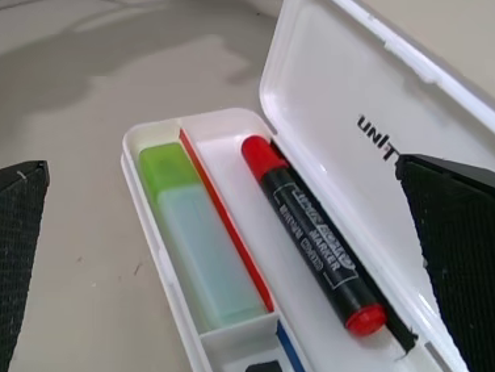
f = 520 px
Find the true width of the red marker. Give it in centimetres.
2.1 centimeters
Tell me the distance from the viewpoint to the lid seen at 352,99. Give it in centimetres.
25.5 centimeters
What's the range from the camera to the red marker (centimetres)?
24.6 centimeters
